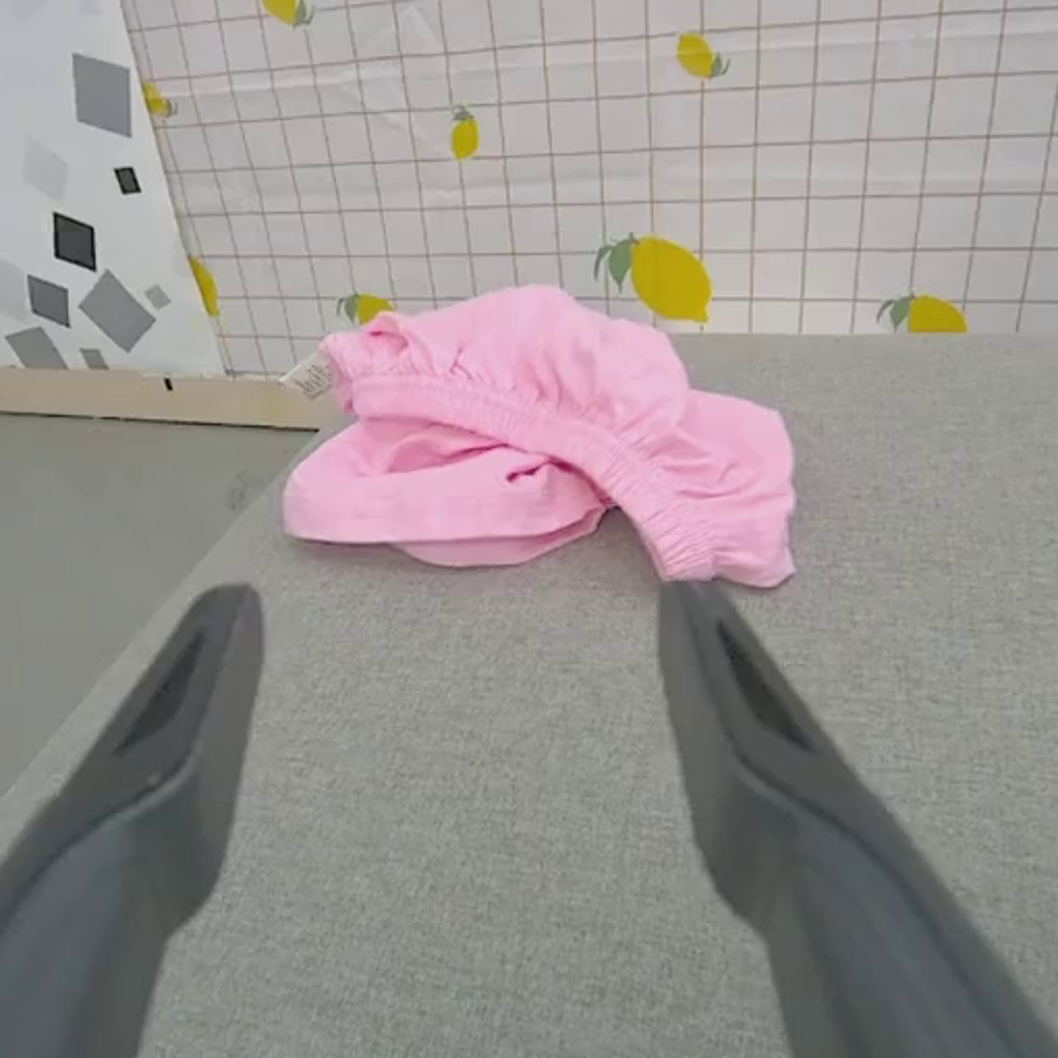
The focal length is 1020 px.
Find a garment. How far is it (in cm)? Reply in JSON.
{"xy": [546, 438], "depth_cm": 40.5}
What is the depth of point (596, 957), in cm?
26.6
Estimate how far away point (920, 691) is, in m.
0.310
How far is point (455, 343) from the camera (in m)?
0.442
